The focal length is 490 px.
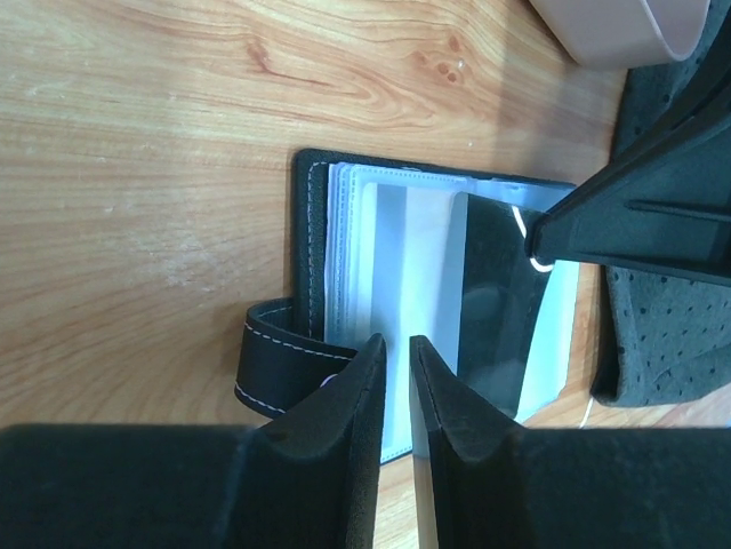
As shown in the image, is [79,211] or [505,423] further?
[79,211]

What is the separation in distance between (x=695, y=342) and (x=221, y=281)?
1.130 feet

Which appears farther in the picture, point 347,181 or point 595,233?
point 595,233

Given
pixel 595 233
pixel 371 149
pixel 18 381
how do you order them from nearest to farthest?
pixel 18 381, pixel 371 149, pixel 595 233

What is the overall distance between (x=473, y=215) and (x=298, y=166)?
0.069 m

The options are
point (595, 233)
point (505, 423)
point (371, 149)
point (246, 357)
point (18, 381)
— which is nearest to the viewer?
point (505, 423)

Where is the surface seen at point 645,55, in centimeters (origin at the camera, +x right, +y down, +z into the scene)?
(11.5, -9.0, 19.4)

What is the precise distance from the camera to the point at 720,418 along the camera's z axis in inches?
20.37

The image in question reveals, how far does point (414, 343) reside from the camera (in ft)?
0.444

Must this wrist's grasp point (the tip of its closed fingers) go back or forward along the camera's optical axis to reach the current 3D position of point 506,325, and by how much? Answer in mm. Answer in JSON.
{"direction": "forward", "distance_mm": 46}

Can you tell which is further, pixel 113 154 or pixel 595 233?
pixel 595 233

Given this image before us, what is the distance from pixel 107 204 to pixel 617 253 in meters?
0.169

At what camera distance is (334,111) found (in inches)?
5.70

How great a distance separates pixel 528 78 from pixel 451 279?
9.9cm

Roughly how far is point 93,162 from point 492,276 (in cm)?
13.3

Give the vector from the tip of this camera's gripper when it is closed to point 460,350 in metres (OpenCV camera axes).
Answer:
(0.026, 0.008, 0.030)

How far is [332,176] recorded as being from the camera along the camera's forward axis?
0.456 ft

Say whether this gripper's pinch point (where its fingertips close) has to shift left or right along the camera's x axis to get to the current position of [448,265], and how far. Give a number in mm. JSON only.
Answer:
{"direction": "right", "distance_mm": 20}

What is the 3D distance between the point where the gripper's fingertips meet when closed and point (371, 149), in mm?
60

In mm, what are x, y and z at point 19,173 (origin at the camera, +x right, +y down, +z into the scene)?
(-67, -20, 100)

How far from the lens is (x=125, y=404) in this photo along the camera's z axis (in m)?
0.117

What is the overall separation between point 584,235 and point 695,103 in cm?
6.2

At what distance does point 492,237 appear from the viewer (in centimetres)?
18.2

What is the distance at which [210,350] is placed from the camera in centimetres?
12.9

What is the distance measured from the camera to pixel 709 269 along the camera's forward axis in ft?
0.574

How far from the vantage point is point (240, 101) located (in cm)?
12.6

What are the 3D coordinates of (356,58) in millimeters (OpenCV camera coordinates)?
(-2, -64, 147)
